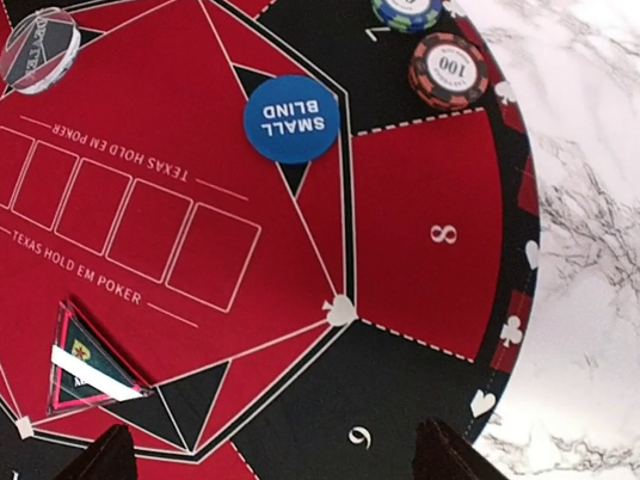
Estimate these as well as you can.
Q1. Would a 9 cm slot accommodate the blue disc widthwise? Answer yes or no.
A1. yes

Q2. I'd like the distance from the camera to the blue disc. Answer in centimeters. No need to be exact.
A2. 20

